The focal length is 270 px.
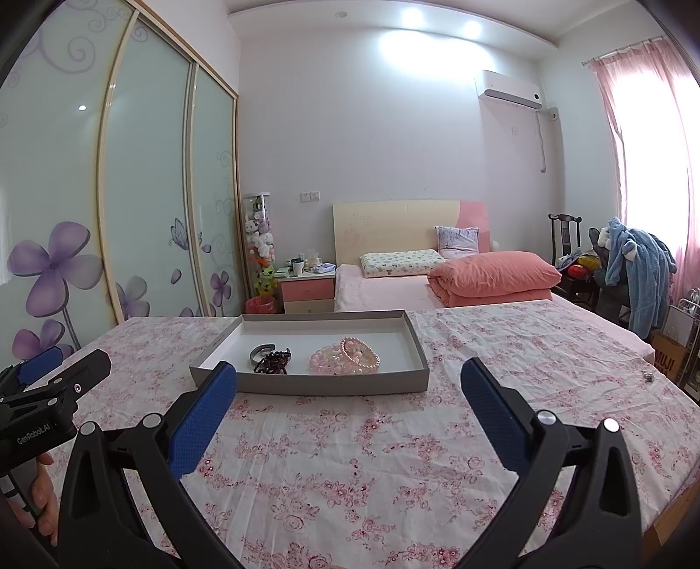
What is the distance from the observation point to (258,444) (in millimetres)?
234

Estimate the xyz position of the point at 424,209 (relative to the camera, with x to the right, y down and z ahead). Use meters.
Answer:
(0.668, -0.670, 2.303)

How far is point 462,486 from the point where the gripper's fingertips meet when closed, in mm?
171

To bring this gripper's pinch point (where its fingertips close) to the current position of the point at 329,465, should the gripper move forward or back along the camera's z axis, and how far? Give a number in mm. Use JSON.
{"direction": "forward", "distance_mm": 81}

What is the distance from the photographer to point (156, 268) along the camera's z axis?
117.1 cm

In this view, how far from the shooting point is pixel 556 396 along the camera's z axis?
0.245 meters

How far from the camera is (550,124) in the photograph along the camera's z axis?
6.896 feet

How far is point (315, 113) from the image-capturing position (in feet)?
6.969

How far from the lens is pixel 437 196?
2.340 metres

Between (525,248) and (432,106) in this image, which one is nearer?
(432,106)

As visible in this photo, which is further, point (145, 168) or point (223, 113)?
point (223, 113)

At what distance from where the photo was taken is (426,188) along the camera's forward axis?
2.322 meters

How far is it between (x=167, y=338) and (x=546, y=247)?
10.991 feet

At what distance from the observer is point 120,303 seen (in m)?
0.867

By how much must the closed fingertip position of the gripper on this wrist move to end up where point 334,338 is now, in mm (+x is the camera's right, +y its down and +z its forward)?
(-27, 57, 339)

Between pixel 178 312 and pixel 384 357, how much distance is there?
1.434 meters

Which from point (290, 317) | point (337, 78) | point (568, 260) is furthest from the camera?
point (337, 78)

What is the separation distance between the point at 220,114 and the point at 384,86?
1.530 meters

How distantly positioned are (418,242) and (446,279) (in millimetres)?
1060

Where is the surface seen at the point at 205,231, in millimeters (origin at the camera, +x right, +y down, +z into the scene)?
(-1022, -377, 1695)

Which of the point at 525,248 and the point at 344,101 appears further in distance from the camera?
the point at 525,248

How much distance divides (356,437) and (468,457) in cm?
11.6

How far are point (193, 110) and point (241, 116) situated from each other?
35.01 inches

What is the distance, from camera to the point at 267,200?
224.2 cm

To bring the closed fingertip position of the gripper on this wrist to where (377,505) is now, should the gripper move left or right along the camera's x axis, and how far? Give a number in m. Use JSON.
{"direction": "right", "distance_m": 0.021}

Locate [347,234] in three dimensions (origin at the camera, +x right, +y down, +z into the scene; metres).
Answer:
(-0.019, -0.437, 2.334)

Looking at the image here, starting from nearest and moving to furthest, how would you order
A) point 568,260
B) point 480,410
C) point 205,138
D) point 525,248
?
1. point 480,410
2. point 205,138
3. point 568,260
4. point 525,248
